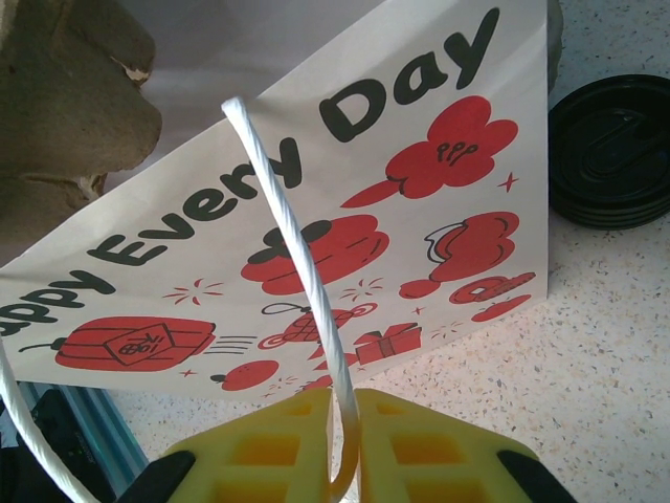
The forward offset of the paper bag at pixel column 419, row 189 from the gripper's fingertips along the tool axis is 0.064 m.
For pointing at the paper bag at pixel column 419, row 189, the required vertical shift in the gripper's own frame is up.
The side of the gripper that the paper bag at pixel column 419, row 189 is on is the right.
